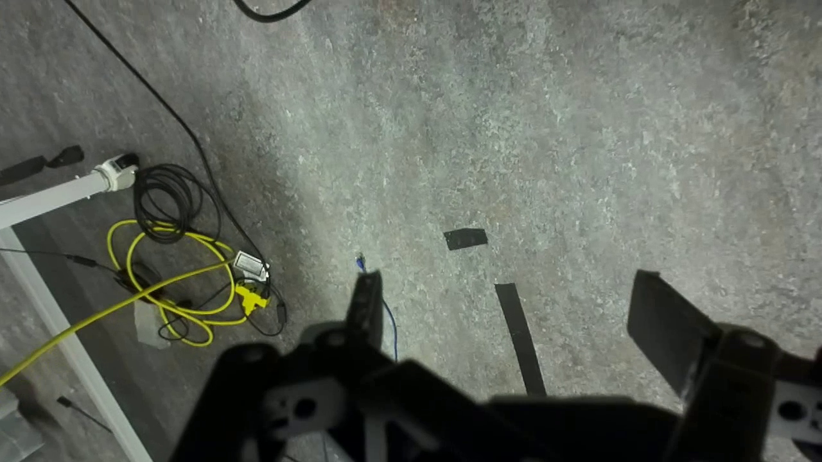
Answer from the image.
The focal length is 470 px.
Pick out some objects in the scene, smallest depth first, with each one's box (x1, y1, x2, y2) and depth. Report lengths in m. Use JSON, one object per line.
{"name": "black tape strip", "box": [444, 228, 488, 250], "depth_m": 1.126}
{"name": "black tape strip", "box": [494, 283, 547, 397], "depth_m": 1.144}
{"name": "black coiled cable", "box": [133, 164, 222, 244], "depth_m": 1.394}
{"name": "white metal frame", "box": [0, 166, 152, 462], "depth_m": 1.929}

